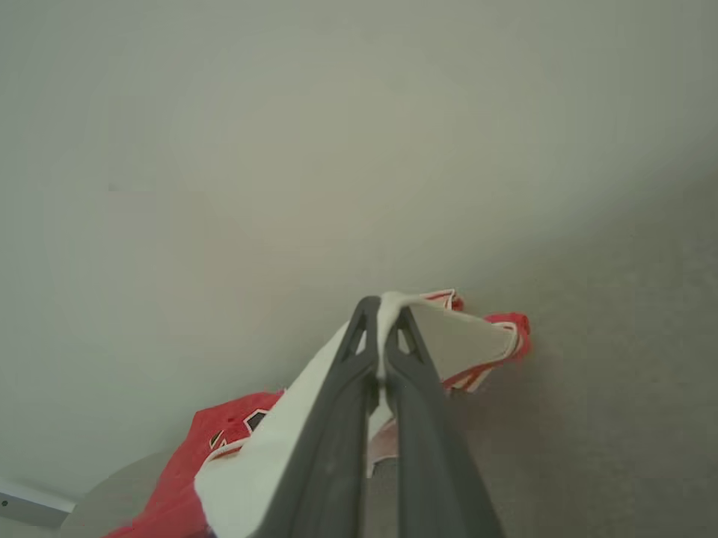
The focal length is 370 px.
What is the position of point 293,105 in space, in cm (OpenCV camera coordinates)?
(-6.0, -15.0, 34.4)

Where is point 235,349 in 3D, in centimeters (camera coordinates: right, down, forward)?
(-18.4, 12.1, 57.4)

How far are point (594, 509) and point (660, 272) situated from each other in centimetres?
15.0

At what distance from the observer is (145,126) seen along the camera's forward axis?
36.4cm

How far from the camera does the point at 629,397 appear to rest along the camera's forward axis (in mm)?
179

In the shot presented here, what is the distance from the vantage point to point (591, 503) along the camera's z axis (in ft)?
0.527

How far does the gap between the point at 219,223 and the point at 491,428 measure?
0.351m

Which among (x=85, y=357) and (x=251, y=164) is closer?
(x=251, y=164)

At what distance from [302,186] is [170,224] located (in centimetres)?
16.1

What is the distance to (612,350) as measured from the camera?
7.96 inches

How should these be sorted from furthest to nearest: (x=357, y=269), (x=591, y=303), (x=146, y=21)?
(x=357, y=269) > (x=146, y=21) > (x=591, y=303)

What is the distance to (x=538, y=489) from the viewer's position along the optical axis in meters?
0.179

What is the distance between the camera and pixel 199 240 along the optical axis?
1.465ft

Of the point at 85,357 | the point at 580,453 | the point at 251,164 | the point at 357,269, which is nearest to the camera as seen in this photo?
the point at 580,453

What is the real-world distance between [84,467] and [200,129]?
0.821 meters

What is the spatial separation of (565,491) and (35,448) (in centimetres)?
98.2

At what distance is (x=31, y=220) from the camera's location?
439 millimetres

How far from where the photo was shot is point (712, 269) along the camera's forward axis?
195mm

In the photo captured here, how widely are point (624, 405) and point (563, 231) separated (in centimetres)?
28.1

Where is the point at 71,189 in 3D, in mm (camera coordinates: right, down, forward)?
(-304, -85, 411)

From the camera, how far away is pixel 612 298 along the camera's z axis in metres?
0.226

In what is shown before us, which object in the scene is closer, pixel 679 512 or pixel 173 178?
pixel 679 512

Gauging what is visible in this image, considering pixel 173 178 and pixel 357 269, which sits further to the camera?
pixel 357 269
